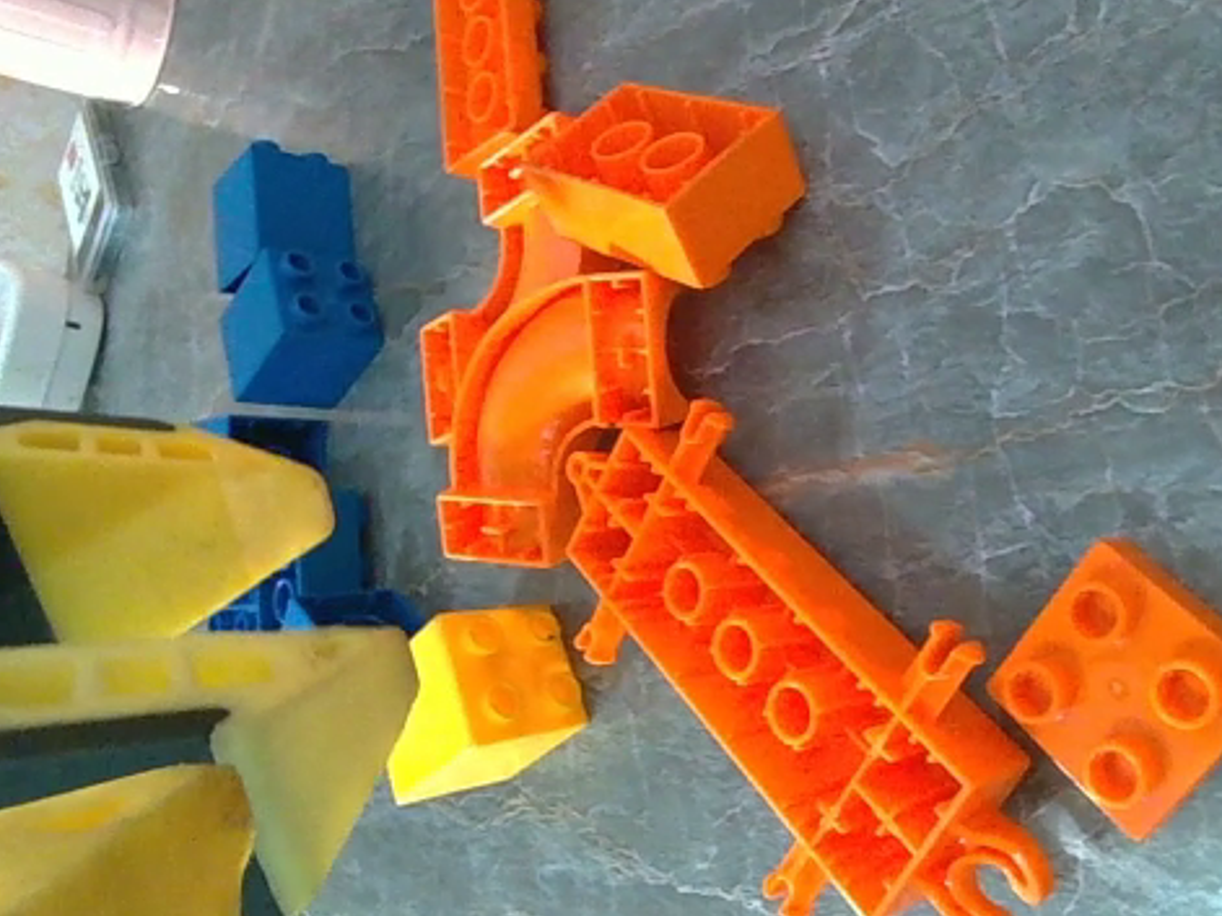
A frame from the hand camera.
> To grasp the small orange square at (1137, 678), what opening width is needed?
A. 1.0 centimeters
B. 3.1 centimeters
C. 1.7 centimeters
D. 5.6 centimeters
B
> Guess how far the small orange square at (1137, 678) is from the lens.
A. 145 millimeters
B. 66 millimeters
A
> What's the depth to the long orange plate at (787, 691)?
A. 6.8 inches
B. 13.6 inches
A
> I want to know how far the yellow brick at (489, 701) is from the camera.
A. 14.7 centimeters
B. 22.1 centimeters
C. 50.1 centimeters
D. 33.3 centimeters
B
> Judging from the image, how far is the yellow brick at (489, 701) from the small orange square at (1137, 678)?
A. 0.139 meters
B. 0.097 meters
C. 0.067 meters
A
